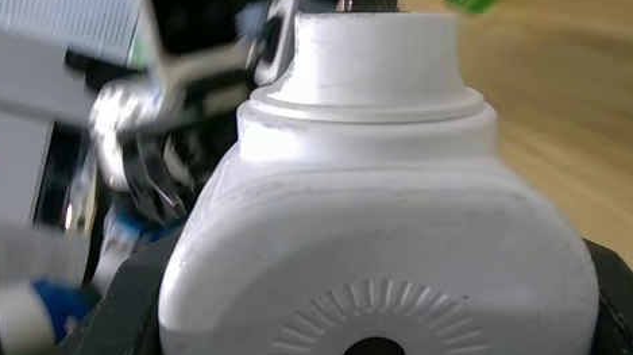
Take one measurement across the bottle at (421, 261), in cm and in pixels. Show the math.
Actual size ~ 5.3 cm
Endpoints: (170, 261), (590, 261)
Apparent size = 590 - 170 = 420 px
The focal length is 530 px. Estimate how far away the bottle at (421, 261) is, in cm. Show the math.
Distance from the camera = focal length * actual size / apparent size = 530 * 5.3 / 420 = 6.7 cm
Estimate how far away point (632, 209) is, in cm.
30.0
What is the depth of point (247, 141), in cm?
7.4
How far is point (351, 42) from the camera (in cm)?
6.4
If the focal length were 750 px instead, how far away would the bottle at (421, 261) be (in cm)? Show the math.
Distance from the camera = focal length * actual size / apparent size = 750 * 5.3 / 420 = 9.5 cm
